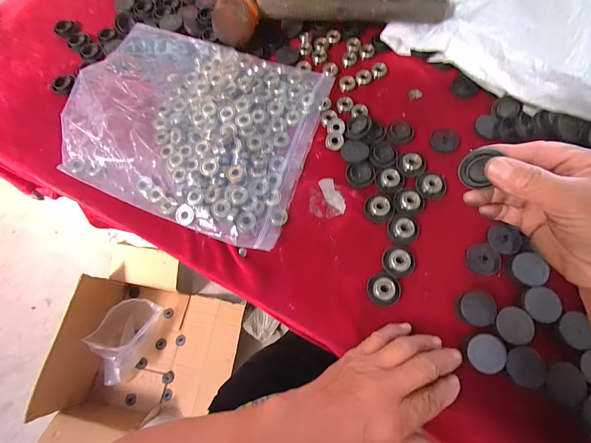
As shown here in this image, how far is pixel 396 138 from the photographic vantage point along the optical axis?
1.154 feet

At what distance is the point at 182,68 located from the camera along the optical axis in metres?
0.383

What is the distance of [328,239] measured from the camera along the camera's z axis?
1.033 feet

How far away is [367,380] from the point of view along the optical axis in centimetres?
23.1

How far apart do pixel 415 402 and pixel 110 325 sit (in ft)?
3.087

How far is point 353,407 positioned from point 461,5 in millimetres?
478

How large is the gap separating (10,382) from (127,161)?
3.997 feet

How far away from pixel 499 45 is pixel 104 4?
56.2 centimetres

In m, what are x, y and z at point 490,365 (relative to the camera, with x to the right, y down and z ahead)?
(0.176, 0.130, 0.256)

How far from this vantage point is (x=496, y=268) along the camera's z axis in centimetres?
29.6

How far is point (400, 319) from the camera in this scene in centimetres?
28.3

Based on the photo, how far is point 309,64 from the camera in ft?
1.283

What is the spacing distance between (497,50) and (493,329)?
0.309m

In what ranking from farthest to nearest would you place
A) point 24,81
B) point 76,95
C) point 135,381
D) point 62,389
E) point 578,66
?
point 135,381
point 62,389
point 24,81
point 76,95
point 578,66

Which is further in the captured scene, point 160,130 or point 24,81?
point 24,81

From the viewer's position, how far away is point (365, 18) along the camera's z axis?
369 mm

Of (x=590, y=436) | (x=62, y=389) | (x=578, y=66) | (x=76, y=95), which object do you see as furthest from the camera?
(x=62, y=389)

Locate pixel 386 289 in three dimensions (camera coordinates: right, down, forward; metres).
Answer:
(0.092, 0.069, 0.285)

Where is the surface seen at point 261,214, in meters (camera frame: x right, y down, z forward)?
(-0.038, -0.007, 0.316)

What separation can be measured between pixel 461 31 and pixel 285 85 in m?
0.221

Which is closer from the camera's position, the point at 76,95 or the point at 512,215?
the point at 512,215

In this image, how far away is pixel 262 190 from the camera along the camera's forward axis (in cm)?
32.4
